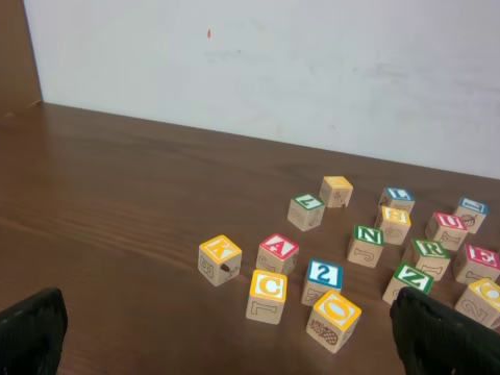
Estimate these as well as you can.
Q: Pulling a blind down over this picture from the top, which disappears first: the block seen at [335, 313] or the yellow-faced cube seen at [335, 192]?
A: The yellow-faced cube.
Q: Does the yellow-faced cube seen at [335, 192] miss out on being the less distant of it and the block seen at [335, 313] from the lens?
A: Yes.
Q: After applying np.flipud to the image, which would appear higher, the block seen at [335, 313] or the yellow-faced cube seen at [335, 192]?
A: The block.
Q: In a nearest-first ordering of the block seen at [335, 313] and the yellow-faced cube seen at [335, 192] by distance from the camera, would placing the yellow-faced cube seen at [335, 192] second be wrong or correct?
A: Correct.
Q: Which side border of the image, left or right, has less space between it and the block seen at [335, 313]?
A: Right.
